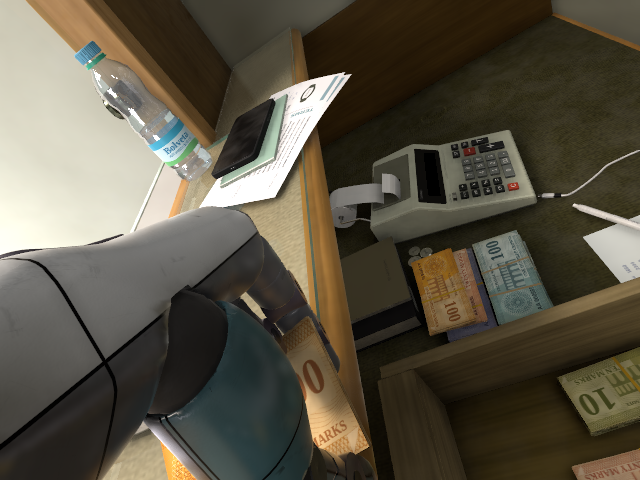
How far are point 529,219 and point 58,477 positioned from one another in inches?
27.15

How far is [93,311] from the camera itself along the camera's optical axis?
0.245 ft

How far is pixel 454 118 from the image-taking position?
916mm

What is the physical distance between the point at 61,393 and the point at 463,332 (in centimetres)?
54.6

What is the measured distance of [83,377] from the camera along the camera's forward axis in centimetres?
6.7

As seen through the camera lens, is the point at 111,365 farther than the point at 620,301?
No

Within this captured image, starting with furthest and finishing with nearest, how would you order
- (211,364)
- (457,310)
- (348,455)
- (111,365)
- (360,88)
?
(360,88)
(457,310)
(348,455)
(211,364)
(111,365)

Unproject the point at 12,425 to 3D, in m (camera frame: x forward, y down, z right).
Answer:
(0.056, 0.027, -0.045)

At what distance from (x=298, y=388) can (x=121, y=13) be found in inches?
28.67

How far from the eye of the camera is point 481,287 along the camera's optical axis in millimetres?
571

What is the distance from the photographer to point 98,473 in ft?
0.234

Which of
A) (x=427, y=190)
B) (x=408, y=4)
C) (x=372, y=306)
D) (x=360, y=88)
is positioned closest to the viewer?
(x=372, y=306)

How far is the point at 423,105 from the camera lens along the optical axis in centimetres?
102.6

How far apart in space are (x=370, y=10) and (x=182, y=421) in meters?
1.053

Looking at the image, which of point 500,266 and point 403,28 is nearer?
point 500,266

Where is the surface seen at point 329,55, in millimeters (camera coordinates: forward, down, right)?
(1000, -478, 25)

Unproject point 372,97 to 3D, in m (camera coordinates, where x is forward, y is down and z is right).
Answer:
(1.081, -0.399, 0.147)

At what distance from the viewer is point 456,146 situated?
761 millimetres

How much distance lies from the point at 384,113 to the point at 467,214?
551mm

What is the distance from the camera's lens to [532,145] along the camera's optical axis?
2.397 ft

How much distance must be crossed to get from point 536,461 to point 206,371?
47.1cm

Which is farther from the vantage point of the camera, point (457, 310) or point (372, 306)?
point (372, 306)

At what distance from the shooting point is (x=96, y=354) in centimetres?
7.1
